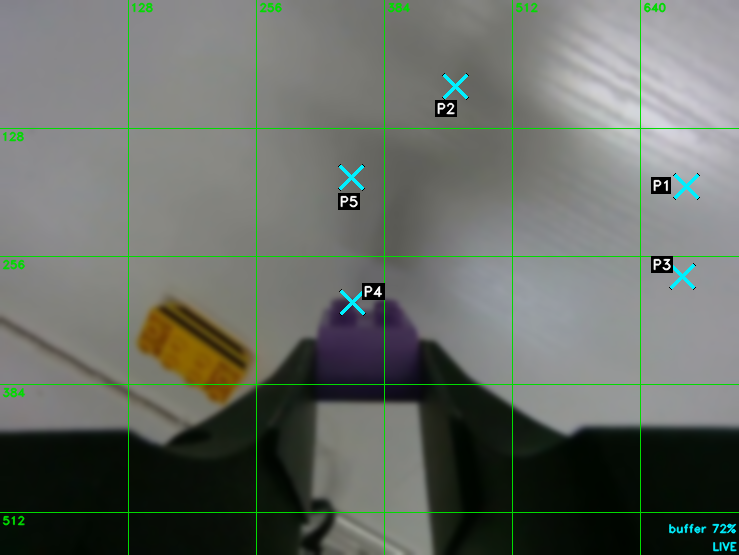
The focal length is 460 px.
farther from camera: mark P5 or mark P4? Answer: mark P5
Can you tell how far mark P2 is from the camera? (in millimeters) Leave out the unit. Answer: 176
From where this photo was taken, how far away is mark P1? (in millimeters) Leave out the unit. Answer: 171
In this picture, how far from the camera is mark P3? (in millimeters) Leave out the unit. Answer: 186
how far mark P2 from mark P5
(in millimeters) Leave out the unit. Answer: 58
